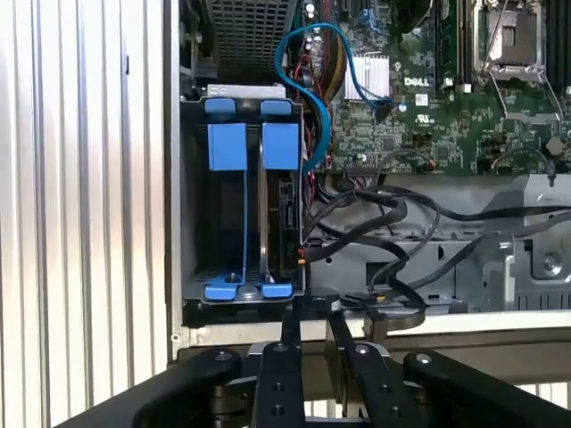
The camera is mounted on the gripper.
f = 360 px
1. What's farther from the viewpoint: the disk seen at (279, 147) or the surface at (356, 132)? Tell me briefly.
The surface at (356, 132) is farther.
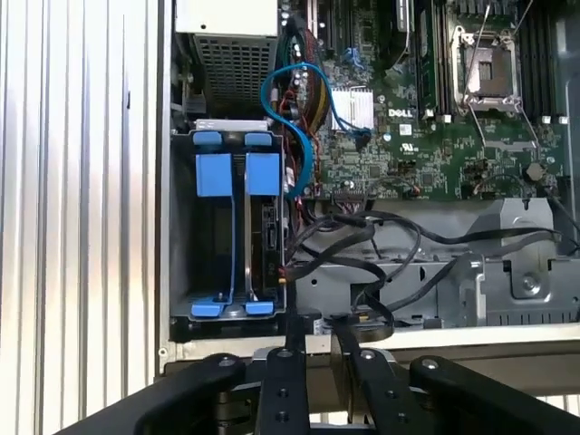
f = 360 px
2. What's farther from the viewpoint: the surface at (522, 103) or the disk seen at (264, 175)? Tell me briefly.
The surface at (522, 103) is farther.
